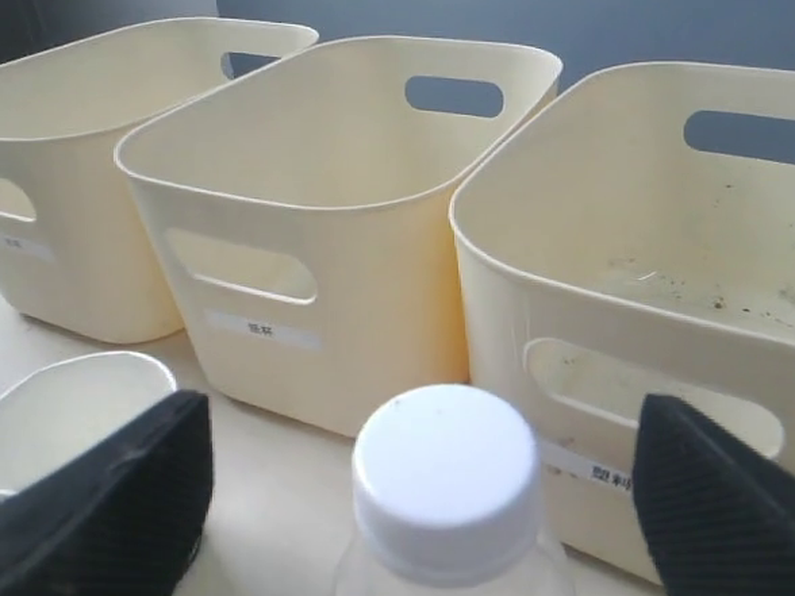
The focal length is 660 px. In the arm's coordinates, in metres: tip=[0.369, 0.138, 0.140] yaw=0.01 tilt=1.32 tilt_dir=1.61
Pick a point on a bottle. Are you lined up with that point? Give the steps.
Bottle: pixel (452, 538)
Going straight down, the gripper lands at: (433, 497)
Gap right in the image ≈ 0.003 m
Gap up in the image ≈ -0.007 m
Image right, in the arm's axes = (cos(yaw), sin(yaw)) = (cos(0.01), sin(0.01)) = (1.000, 0.010)
Image up, in the arm's axes = (-sin(yaw), cos(yaw)) = (-0.010, 1.000)
Move = gap right × image right + gap up × image up = 0.003 × (1.000, 0.010) + (-0.007) × (-0.010, 1.000) = (0.003, -0.007) m
Goal = tip + move = (0.369, 0.138) + (0.003, -0.007) = (0.372, 0.131) m
Distance to move = √(0.003² + (-0.007)²) = 0.008 m
Lined up (within 0.02 m)? 0.008 < 0.02, so yes
